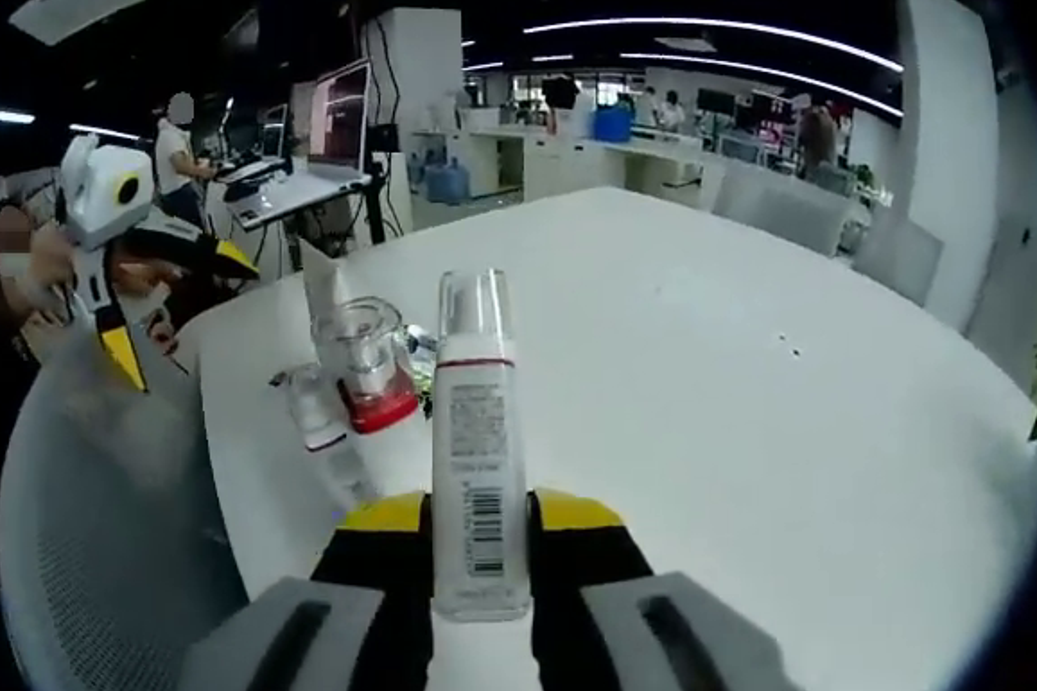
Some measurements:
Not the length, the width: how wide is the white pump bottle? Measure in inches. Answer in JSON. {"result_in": 1.0}
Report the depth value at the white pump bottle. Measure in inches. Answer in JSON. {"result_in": 4.3}
